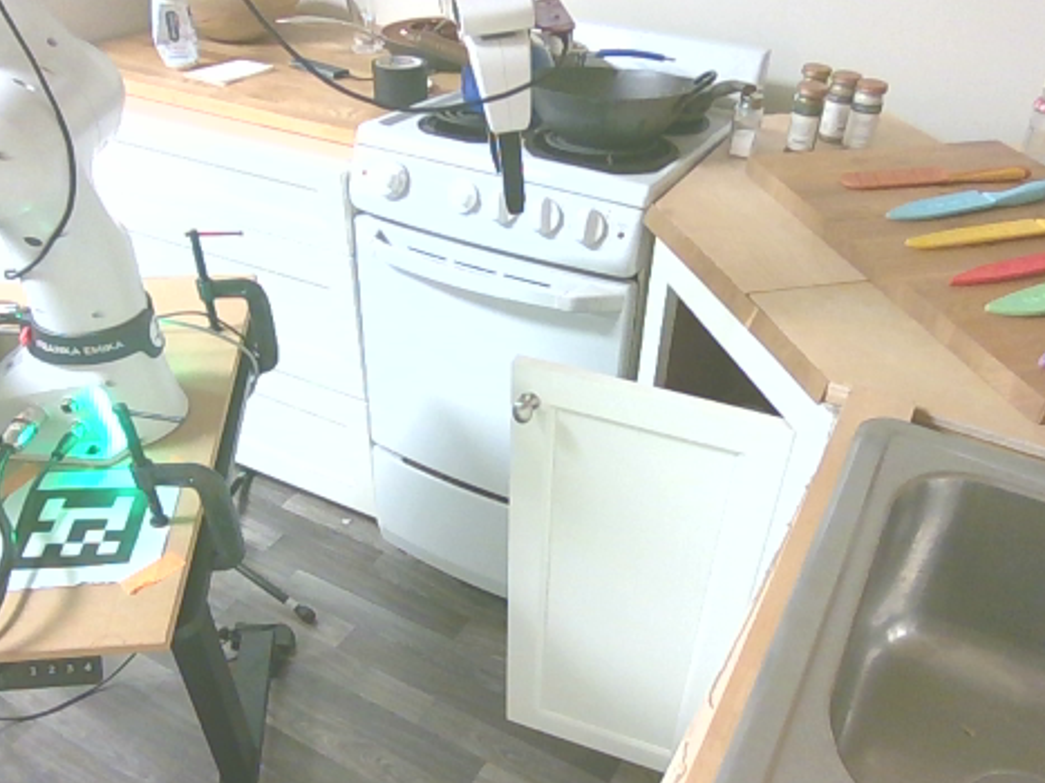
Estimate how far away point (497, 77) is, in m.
0.75
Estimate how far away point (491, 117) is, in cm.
76.8
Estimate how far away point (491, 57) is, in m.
0.74
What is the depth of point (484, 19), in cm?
72.9
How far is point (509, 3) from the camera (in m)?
0.73
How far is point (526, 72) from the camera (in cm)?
75.2
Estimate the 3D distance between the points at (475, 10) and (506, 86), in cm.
6.3
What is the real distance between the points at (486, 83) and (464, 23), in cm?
5.0
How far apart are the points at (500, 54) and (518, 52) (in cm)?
1.5
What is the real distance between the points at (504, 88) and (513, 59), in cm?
2.4
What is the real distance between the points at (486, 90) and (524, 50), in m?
0.04
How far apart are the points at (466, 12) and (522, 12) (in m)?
0.05
